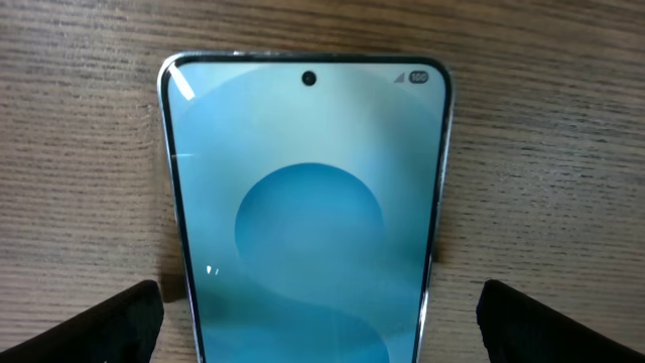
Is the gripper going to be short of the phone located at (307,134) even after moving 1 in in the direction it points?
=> No.
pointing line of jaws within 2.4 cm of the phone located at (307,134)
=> No.
